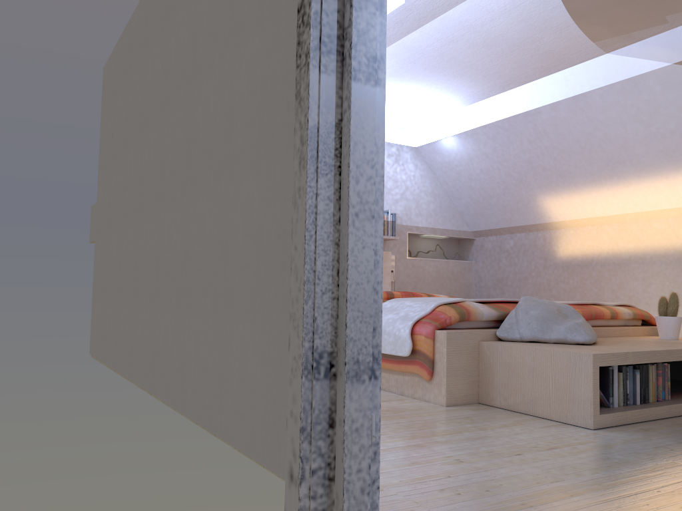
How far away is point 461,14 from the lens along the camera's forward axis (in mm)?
3892

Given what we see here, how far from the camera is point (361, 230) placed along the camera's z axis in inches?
51.9

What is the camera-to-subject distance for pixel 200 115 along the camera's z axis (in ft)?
8.41

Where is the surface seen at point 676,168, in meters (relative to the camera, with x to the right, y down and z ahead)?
(2.68, -0.70, 4.72)

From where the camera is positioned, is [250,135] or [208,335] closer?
[250,135]

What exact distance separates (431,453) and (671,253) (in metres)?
4.04

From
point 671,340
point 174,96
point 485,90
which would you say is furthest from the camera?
point 485,90

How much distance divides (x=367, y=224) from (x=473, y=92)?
4430 millimetres

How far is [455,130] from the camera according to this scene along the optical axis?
6078 millimetres

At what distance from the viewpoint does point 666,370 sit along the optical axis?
2794 mm

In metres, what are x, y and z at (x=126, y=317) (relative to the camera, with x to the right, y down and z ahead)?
(-1.33, 0.39, 3.67)

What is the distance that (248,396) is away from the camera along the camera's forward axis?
1.96 meters

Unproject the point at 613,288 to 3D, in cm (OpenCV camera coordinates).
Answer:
(253, 31, 550)

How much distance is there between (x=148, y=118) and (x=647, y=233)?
428cm

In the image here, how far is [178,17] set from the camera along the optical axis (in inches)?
117

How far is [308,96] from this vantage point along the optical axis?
1.31m

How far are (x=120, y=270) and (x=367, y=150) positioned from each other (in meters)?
2.98

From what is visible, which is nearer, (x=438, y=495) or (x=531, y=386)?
(x=438, y=495)

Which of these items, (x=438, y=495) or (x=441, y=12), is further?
(x=441, y=12)

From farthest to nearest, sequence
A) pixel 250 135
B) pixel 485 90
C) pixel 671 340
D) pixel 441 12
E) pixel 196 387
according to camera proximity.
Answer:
pixel 485 90 → pixel 441 12 → pixel 671 340 → pixel 196 387 → pixel 250 135

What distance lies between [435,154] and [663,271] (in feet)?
8.48

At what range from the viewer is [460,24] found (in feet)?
13.2

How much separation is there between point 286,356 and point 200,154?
1181 millimetres
